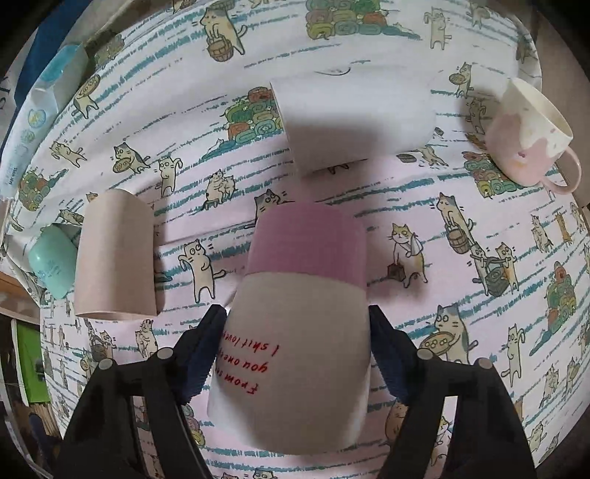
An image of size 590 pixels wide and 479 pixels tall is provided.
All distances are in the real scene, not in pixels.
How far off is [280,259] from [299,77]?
0.119 m

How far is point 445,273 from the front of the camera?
0.135m

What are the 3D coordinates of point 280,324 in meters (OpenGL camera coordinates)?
(-0.005, -0.027, -0.078)

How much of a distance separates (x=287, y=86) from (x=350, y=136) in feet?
0.170

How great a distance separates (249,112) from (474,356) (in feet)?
0.934

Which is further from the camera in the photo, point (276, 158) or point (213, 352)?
point (276, 158)

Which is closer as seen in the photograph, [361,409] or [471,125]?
[361,409]

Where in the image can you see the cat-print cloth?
(485,335)

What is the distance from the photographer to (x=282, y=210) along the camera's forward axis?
0.105m

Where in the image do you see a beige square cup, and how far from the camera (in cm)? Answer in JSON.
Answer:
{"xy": [114, 254], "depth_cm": 12.9}

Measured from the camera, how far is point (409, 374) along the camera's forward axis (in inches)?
2.52

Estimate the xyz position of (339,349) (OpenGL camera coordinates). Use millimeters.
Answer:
(16, -37, -77)

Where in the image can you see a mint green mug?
(52,261)

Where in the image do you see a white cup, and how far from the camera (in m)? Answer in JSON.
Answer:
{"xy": [354, 121], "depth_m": 0.122}

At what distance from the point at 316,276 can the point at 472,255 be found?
0.136 m

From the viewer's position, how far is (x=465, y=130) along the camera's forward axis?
0.631 ft

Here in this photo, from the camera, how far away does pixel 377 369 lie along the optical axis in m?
0.126

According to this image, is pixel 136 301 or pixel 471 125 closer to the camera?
pixel 136 301

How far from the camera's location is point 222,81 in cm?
14.6

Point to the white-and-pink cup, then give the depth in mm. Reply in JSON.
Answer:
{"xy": [302, 313], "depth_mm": 80}

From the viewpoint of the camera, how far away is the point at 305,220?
98 millimetres

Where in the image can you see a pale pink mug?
(527, 136)

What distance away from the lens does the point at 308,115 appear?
0.383 feet
